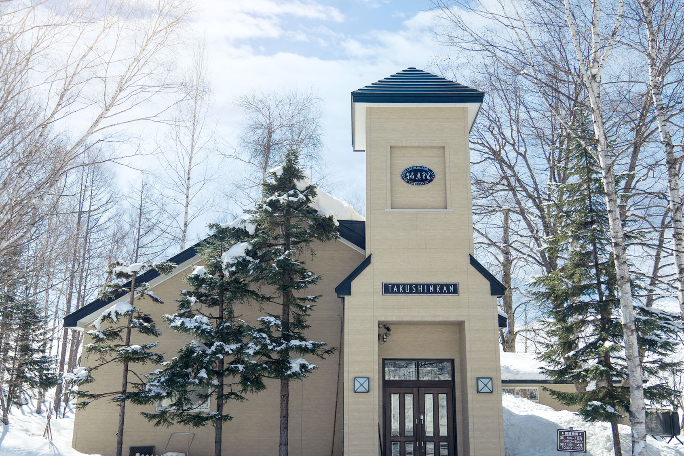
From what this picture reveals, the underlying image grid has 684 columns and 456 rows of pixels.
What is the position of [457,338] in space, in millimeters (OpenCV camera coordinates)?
(2876, 2784, 13701)

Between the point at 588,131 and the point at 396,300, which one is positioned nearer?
the point at 396,300

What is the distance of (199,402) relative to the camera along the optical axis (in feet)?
46.0

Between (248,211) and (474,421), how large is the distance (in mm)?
7807

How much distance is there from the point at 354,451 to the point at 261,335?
10.7ft

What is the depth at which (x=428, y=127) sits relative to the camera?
46.8 ft

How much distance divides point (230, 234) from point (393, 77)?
252 inches

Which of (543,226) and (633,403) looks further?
(543,226)

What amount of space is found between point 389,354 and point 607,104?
1283 cm

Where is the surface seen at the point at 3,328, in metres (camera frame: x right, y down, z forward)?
(-11.78, 3.50, 18.47)

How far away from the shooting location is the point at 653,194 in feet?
49.0

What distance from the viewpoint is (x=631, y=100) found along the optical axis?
61.9 feet

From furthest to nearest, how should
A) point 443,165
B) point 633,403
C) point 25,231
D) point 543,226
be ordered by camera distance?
point 543,226 → point 443,165 → point 633,403 → point 25,231

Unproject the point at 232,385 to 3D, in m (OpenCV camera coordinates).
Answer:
(-2.91, 4.18, 14.25)

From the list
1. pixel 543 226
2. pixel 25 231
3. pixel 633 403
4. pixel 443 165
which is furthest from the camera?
pixel 543 226

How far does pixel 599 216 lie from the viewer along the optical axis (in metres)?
14.3

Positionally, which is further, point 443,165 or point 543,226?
point 543,226

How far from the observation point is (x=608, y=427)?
1418cm

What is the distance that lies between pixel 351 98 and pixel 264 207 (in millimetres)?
3712

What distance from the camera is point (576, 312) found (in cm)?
1370

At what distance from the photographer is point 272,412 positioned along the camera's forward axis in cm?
1407

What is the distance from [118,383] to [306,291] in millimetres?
5480

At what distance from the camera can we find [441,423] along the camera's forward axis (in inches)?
522
